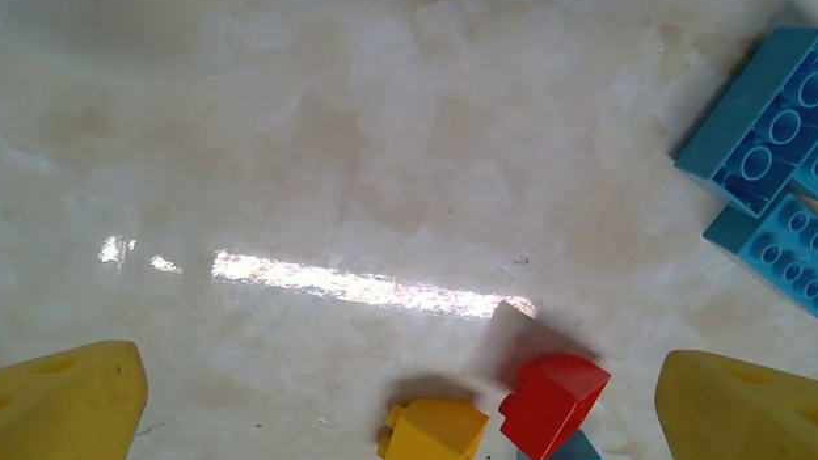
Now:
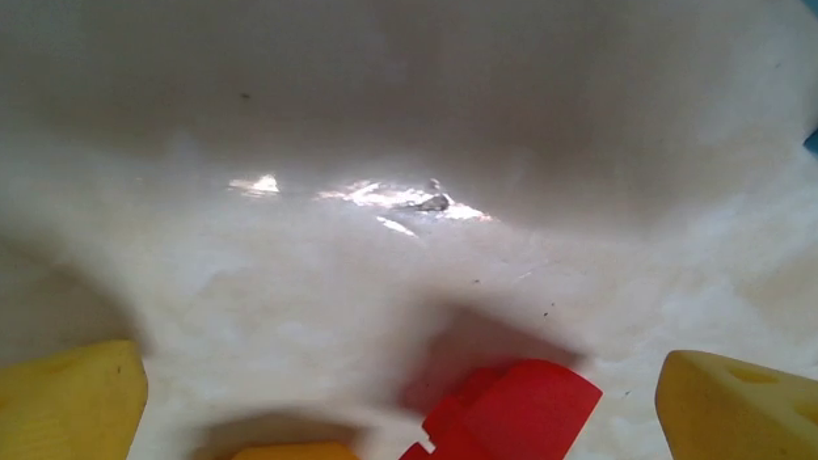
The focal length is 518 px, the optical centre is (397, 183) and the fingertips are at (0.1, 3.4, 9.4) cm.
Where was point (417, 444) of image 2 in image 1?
[511, 395]
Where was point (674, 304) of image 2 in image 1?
[648, 325]
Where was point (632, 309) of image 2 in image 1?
[625, 327]
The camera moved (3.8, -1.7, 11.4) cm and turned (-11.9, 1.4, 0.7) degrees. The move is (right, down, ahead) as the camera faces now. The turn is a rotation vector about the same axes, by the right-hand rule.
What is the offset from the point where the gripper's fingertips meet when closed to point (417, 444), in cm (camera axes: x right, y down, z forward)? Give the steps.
In image 1: (511, 395)
Lens distortion: small
Corrected for the turn = (511, 395) rotated by (11.9, -1.4, -0.7) degrees = (493, 276)
Parallax in y = 276 − 444 = -168 px
Pixels from centre = 276 − 183 = 93 px
Depth = (focal length × move down − pixels from centre × move ahead) / parallax = (518 × (-1.7) − 93 × 11.4) / (-168) = (-880.6 − 1060.2) / (-168) = -1940.8 / (-168) = 11.6 cm
Right of the camera = (x − centre x) × depth / focal length = (417 − 397) × 11.6 / 518 = 0.4 cm
Down from the camera = (y − centre y) × depth / focal length = (444 − 183) × 11.6 / 518 = 5.8 cm
Offset = (right, down, depth) − fingertips = (0.4, 5.8, 11.6) − (0.1, 3.4, 9.4) = (0.3, 2.4, 2.2) cm
Would the fingertips close on that exact spot? no
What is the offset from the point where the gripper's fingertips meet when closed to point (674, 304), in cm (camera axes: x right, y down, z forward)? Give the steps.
In image 1: (648, 325)
Lens distortion: small
Corrected for the turn = (648, 325) rotated by (11.9, -1.4, -0.7) degrees = (626, 210)
Parallax in y = 210 − 304 = -94 px
Pixels from centre = 210 − 183 = 27 px
Depth = (focal length × move down − pixels from centre × move ahead) / parallax = (518 × (-1.7) − 27 × 11.4) / (-94) = (-880.6 − 307.8) / (-94) = -1188.4 / (-94) = 12.6 cm
Right of the camera = (x − centre x) × depth / focal length = (674 − 397) × 12.6 / 518 = 6.7 cm
Down from the camera = (y − centre y) × depth / focal length = (304 − 183) × 12.6 / 518 = 2.9 cm
Offset = (right, down, depth) − fingertips = (6.7, 2.9, 12.6) − (0.1, 3.4, 9.4) = (6.6, -0.5, 3.2) cm
Would the fingertips close on that exact spot? no
